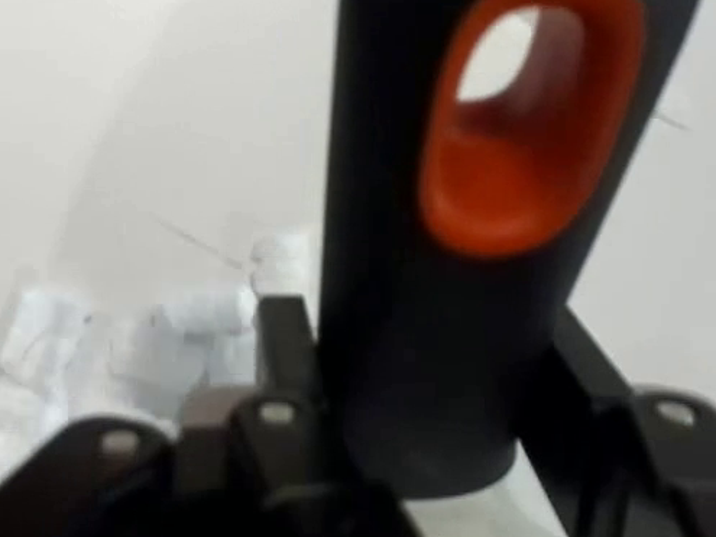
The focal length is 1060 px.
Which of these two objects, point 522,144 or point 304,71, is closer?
point 522,144

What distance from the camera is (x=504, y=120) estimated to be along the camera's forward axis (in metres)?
0.13

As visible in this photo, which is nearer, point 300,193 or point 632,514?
point 632,514

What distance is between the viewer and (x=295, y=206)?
0.34m

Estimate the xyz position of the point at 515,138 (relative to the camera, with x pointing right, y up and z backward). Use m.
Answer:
(0.018, 0.015, -0.127)

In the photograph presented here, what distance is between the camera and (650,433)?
128 millimetres

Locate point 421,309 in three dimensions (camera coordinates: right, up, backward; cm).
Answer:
(0.7, -0.5, -13.3)

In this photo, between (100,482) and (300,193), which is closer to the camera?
(100,482)

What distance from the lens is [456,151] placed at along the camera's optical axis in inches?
4.99

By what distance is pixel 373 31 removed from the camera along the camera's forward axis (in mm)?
108

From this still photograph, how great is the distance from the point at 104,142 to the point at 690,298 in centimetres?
20.2

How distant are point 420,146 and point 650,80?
24mm

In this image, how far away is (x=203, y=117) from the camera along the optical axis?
1.079 ft

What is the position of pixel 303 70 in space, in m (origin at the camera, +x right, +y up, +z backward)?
(-0.018, 0.063, -0.335)

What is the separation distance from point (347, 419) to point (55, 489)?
0.170ft

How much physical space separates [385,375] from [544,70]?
0.04 metres

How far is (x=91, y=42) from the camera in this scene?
31.8cm

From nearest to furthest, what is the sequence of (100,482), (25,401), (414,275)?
(100,482) < (414,275) < (25,401)

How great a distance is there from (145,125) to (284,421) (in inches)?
8.52

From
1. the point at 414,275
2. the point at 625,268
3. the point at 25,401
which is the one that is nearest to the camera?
the point at 414,275

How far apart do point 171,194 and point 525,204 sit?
0.22 m

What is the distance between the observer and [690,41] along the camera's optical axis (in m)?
0.36

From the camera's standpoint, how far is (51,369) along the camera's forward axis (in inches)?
12.48
